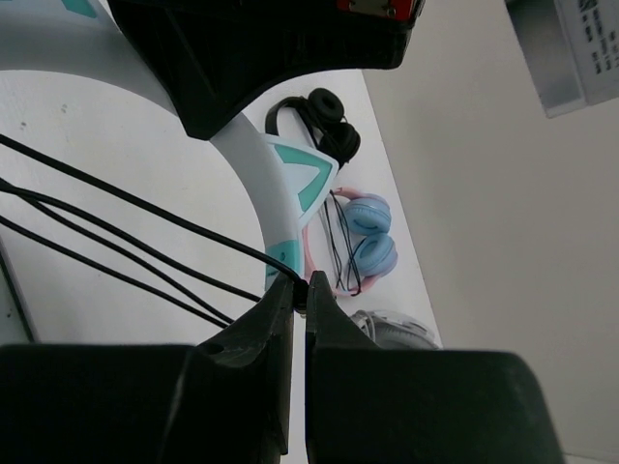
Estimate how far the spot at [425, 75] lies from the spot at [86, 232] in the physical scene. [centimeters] 65.2
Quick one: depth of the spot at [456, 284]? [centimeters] 81.1
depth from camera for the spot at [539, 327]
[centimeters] 72.6
